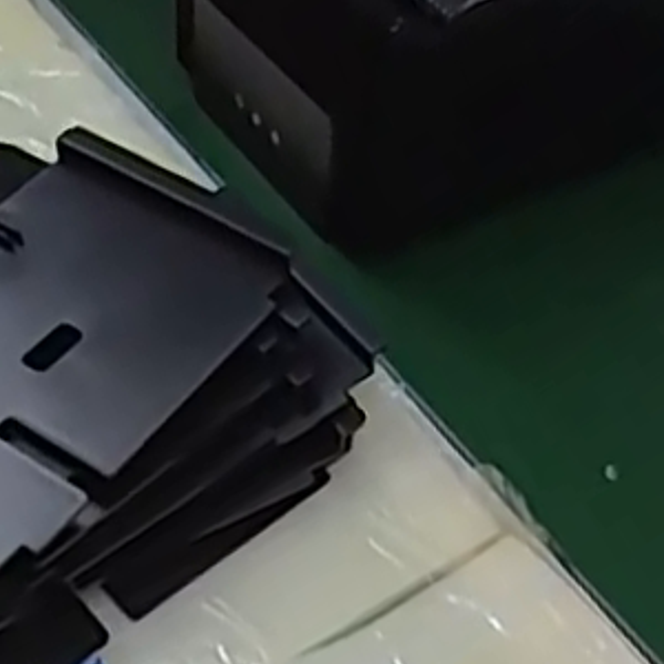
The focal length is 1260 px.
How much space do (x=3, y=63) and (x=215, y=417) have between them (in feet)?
1.06

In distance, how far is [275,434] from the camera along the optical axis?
487 millimetres

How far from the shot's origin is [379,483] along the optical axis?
50.7 cm

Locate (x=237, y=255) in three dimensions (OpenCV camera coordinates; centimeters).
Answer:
(-3.7, -3.0, 49.5)

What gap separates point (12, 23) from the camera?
728 mm

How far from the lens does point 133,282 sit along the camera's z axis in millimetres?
491

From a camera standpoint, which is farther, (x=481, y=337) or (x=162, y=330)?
(x=481, y=337)

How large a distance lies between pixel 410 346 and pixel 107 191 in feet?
0.72

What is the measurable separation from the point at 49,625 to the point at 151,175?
0.604 ft

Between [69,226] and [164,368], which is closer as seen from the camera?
[164,368]

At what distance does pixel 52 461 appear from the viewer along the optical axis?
0.43 m

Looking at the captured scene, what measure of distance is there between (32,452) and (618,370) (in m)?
0.40

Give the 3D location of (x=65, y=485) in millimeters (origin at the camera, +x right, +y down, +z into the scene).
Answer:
(-88, 50, 422)

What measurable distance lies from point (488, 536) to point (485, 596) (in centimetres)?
2.7

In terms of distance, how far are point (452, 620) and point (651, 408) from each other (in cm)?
30.9

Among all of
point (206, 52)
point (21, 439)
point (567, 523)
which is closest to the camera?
point (21, 439)

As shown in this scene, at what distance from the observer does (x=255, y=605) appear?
467 millimetres

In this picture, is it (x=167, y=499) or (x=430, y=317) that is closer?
(x=167, y=499)

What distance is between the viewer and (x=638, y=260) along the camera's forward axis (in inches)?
28.04

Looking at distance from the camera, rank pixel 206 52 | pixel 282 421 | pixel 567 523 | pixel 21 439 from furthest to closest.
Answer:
pixel 567 523, pixel 206 52, pixel 282 421, pixel 21 439

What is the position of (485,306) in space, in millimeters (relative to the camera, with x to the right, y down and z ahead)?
(84, -14, 688)

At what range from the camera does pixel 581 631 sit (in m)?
0.46

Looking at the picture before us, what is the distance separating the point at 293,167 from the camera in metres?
0.61
